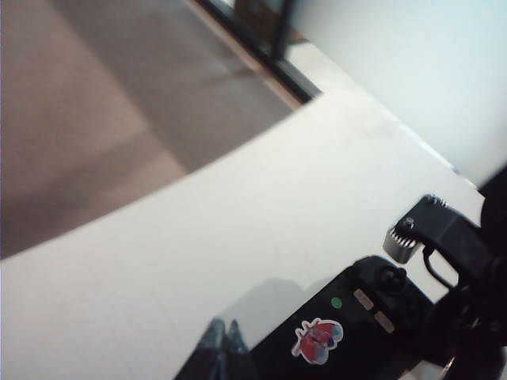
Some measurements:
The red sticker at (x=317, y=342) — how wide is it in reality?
1.3 in

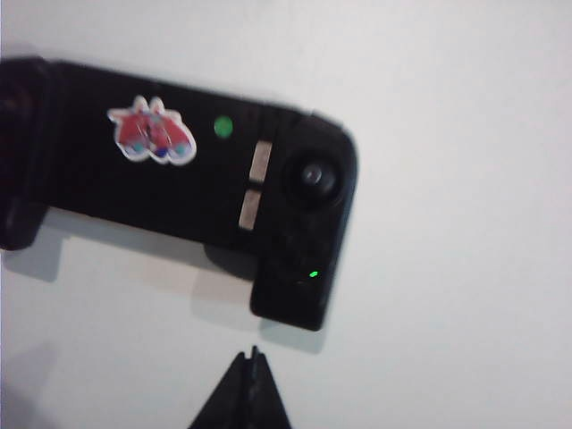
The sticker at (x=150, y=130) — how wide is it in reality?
1.4 in

